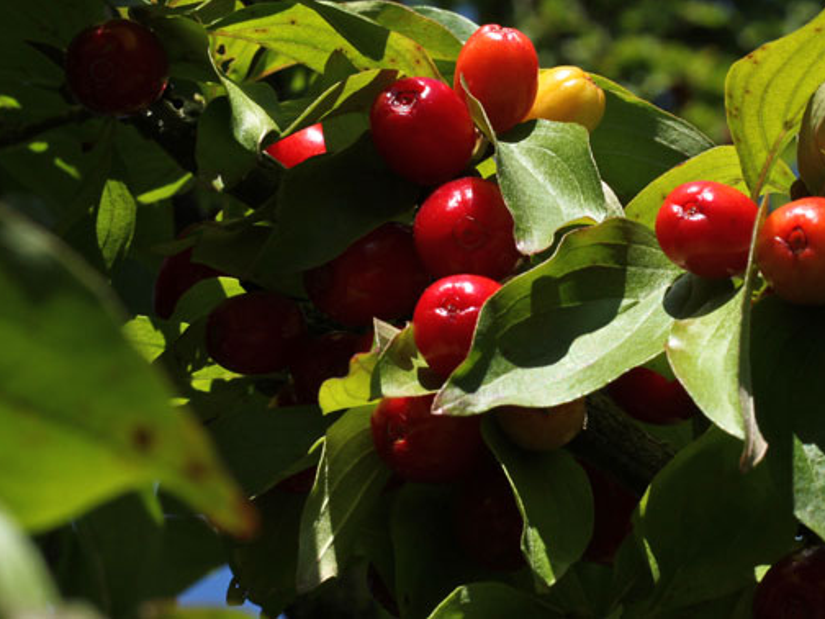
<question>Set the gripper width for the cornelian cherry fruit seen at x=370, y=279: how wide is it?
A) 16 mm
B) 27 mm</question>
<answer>A)</answer>
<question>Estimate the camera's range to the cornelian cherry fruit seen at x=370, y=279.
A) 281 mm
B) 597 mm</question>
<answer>A)</answer>
